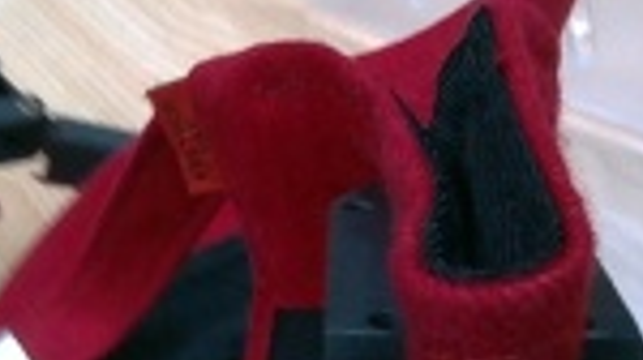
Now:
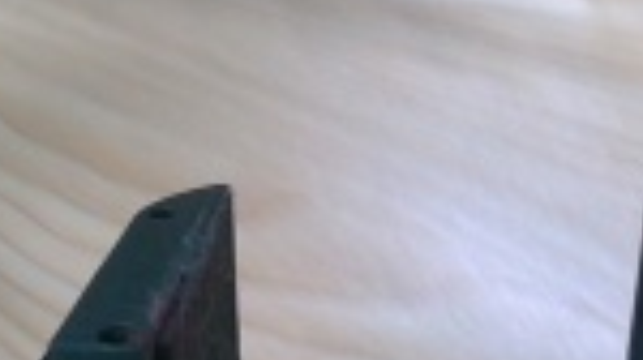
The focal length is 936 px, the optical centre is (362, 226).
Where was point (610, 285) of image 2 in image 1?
out of view
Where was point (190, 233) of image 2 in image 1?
on the gripper
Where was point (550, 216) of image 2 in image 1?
out of view
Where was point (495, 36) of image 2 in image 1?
out of view
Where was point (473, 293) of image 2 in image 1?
out of view
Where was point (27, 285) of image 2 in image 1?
out of view
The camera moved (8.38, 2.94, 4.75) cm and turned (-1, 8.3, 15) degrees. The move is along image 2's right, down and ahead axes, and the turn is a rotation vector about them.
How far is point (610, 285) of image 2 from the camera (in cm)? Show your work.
Match in image 1: out of view, so can't triangulate
Depth by eye ≈ 19.6 cm
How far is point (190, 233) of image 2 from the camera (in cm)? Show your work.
Match in image 1: it moves with the camera, so can't triangulate
Depth by eye ≈ 8.9 cm
